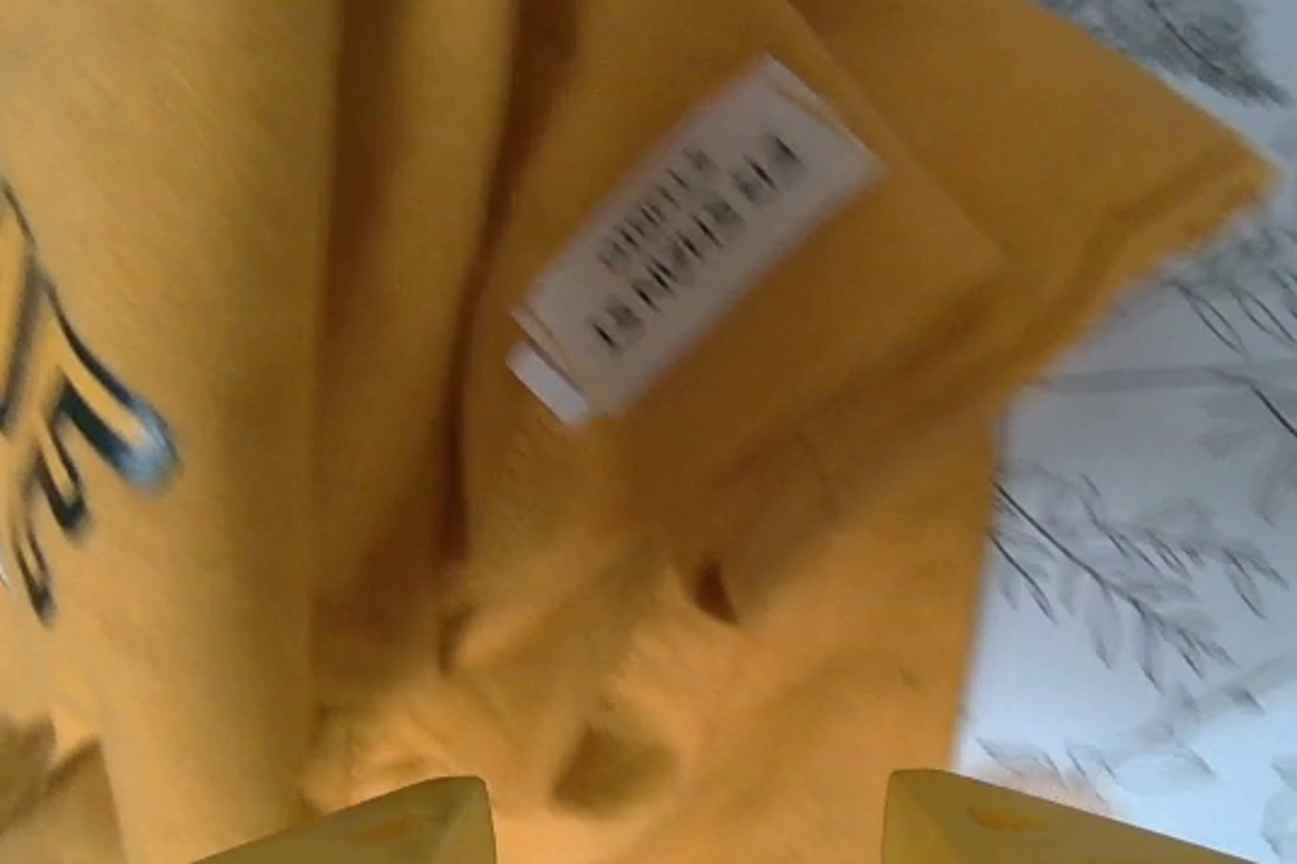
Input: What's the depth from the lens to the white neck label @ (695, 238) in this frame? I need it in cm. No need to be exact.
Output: 10 centimeters
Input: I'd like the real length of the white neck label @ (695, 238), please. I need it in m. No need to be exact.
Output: 0.04 meters
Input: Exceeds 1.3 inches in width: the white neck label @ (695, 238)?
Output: no
